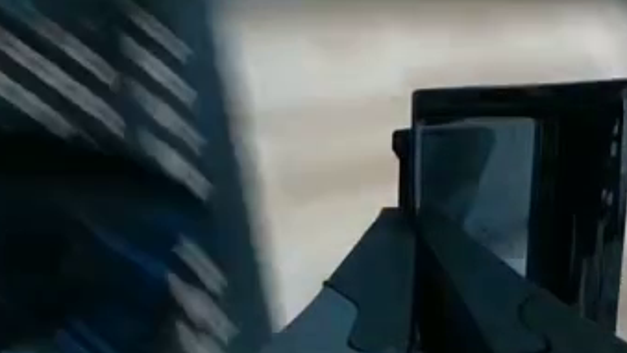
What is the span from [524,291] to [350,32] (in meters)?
0.371

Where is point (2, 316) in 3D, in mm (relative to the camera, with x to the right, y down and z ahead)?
(-86, 39, 177)

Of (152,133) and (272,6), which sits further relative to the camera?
(272,6)

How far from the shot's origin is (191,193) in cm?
20.8

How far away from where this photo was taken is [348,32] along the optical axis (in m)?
0.424

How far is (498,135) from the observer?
114mm

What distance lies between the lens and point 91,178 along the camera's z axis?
194mm

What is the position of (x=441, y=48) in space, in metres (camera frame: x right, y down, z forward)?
(0.101, -0.100, 0.460)

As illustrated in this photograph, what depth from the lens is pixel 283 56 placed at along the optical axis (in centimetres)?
40.0

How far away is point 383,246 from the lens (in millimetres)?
88

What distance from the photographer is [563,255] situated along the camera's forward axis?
0.120 m

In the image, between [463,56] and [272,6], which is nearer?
[272,6]

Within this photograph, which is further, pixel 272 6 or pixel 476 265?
pixel 272 6

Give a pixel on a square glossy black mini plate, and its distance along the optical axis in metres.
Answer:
[537,178], 0.118 metres

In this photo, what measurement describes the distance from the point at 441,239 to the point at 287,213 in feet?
0.979

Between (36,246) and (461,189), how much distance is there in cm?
13.0

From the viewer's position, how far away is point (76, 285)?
0.614 ft

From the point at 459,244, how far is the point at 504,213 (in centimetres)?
3.3
